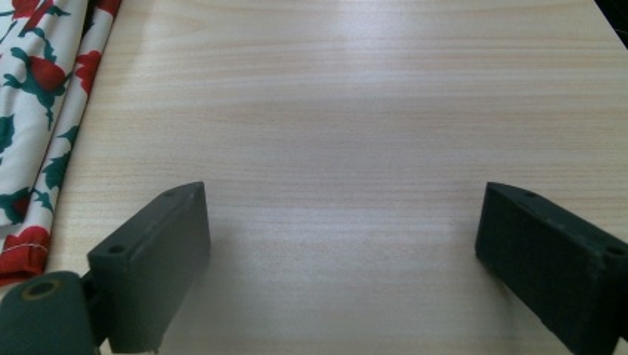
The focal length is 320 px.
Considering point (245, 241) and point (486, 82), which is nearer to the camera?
point (245, 241)

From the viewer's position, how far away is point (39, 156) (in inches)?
4.18

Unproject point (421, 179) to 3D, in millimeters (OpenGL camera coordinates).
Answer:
(38, -1, -113)

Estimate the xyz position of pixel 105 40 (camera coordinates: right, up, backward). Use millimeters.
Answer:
(-95, 62, -146)

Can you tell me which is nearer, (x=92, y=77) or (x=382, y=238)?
(x=382, y=238)

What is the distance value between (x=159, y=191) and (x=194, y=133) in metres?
0.026

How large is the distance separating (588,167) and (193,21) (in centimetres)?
17.6

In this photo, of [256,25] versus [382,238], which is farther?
[256,25]

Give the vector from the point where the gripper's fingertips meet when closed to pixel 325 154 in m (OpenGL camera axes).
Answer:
(-0.005, 0.015, -0.005)

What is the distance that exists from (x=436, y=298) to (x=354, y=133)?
62 millimetres

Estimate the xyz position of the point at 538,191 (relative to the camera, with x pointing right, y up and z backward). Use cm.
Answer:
(7.8, -0.5, -11.0)

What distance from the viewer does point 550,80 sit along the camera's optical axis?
136 mm

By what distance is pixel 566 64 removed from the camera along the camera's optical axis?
0.140m

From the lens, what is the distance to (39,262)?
9.7 centimetres

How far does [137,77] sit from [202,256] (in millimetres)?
90

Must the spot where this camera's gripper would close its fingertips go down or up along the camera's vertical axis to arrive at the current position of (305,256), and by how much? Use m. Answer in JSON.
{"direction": "down", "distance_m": 0.018}

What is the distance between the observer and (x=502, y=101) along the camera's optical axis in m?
0.130

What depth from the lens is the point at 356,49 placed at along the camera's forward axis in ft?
0.472

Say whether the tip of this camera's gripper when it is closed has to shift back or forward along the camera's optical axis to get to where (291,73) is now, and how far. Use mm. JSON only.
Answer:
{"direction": "forward", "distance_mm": 25}

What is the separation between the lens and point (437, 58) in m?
0.141

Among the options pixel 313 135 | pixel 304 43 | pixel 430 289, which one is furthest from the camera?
pixel 304 43

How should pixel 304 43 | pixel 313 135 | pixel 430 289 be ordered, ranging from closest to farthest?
pixel 430 289 < pixel 313 135 < pixel 304 43

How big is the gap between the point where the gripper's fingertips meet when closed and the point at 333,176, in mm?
7

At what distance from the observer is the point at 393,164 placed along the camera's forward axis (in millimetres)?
115

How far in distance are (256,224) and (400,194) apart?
4.9 cm

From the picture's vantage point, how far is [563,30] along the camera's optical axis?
151 millimetres

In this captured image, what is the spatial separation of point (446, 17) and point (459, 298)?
130 mm
